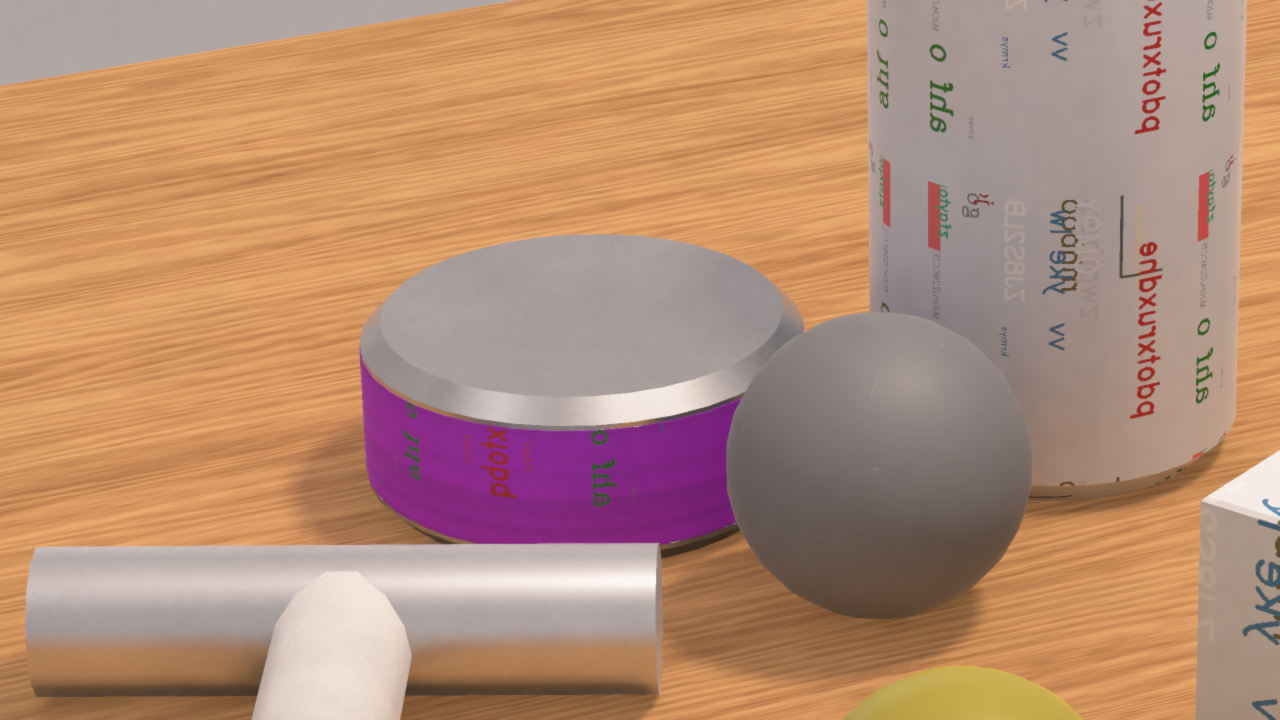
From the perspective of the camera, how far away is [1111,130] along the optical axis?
849 mm

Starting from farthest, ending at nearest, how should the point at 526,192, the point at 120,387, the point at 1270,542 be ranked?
the point at 526,192 > the point at 120,387 > the point at 1270,542

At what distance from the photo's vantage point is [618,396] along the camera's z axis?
851 millimetres

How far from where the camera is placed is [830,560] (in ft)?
2.683

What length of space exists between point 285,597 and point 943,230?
147mm

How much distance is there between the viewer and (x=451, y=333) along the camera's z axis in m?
0.879

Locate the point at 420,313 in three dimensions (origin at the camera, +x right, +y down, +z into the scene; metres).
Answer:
(-0.042, -0.009, 0.888)

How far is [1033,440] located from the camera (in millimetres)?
874

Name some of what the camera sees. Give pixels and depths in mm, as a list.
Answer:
- can (566, 390): 854 mm

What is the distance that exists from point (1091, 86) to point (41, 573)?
0.209 metres

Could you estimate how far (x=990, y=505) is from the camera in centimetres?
81.9

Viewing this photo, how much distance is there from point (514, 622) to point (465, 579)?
12 millimetres

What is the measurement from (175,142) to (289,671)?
12.20 inches

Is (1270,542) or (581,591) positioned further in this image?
(581,591)

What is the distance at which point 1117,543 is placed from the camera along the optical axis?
0.868 m

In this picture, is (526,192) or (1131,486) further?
(526,192)

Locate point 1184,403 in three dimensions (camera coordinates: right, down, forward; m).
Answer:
(0.103, 0.008, 0.879)

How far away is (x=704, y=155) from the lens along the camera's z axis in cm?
105.2
